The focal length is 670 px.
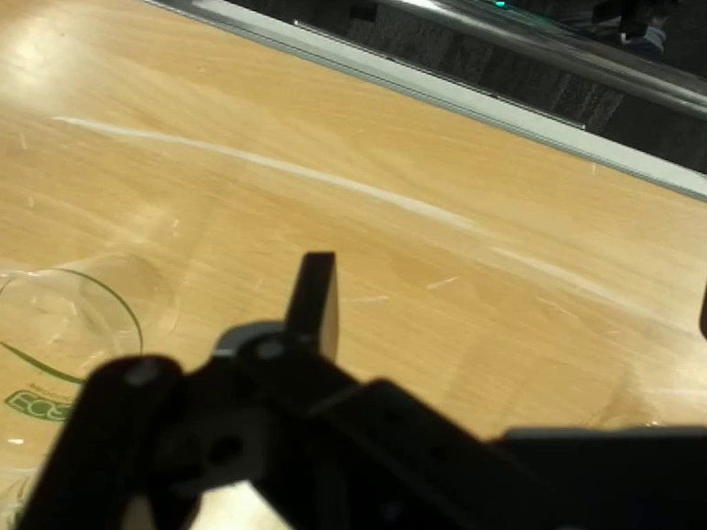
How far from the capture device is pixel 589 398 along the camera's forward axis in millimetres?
395

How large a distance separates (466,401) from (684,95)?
0.725ft

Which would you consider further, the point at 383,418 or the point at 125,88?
the point at 125,88

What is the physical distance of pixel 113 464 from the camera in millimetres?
89

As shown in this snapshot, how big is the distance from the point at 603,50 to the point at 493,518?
36.2 cm

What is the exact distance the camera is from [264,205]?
383 mm

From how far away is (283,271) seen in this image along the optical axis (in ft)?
1.286

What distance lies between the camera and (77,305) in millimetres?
409

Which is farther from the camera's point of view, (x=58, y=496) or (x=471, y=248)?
(x=471, y=248)

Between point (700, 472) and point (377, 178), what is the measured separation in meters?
0.299

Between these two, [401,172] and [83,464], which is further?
[401,172]

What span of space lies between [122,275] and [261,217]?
90mm

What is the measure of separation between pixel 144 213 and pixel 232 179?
55 mm

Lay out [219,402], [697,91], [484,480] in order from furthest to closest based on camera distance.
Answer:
[697,91]
[219,402]
[484,480]

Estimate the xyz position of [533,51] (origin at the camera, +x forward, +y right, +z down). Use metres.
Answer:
(0.381, 0.105, -0.125)

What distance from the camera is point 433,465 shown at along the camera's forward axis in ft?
0.264

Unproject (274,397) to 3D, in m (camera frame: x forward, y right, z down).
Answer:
(0.104, -0.012, 0.020)

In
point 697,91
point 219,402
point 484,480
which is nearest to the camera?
point 484,480

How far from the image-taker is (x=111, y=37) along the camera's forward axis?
36.8 cm

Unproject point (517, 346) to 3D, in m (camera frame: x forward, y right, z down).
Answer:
(0.390, 0.097, 0.048)

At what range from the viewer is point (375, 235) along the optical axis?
381 mm

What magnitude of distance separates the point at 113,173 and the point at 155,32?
8.1cm

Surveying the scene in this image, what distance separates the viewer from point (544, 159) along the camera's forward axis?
362 mm
